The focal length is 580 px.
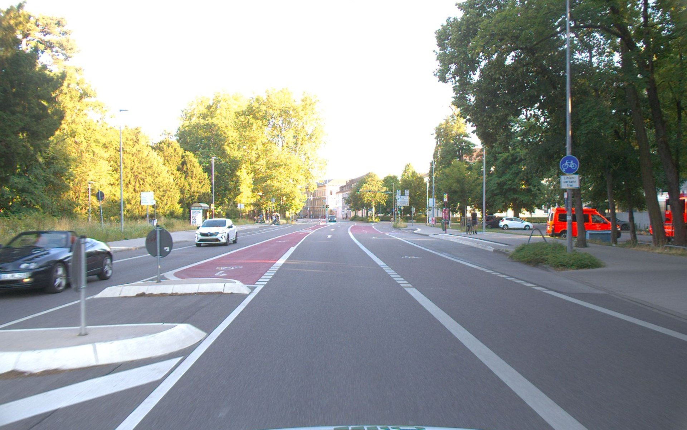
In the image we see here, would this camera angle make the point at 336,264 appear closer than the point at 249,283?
No

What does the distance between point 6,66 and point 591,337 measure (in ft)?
56.9

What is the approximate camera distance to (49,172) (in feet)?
161

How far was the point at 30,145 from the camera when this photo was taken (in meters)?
19.7

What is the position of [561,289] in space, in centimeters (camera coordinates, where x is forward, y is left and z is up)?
(1299, -477, -167)

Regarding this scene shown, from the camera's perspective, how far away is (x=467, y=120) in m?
27.5

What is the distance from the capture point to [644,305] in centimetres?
1064

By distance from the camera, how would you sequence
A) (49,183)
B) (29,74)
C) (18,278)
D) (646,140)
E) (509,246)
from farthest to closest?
1. (49,183)
2. (646,140)
3. (509,246)
4. (29,74)
5. (18,278)

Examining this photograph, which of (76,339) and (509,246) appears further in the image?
(509,246)

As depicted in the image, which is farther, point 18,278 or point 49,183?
point 49,183

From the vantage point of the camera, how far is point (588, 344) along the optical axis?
7.15 metres

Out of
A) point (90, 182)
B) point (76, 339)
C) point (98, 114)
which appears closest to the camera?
point (76, 339)

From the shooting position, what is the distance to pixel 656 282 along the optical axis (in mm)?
13849

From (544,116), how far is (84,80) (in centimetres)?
4959

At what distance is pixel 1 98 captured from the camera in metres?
17.1

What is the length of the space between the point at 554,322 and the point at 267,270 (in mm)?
9302

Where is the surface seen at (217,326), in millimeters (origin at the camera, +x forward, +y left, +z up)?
(7977, 1812, -1507)

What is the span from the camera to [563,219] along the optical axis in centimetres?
4012

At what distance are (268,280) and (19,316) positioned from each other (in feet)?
18.3

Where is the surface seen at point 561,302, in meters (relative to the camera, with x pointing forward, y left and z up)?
(10.93, -4.03, -1.63)

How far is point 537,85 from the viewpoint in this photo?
81.6 feet

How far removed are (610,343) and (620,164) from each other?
2598cm

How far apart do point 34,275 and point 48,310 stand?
251cm
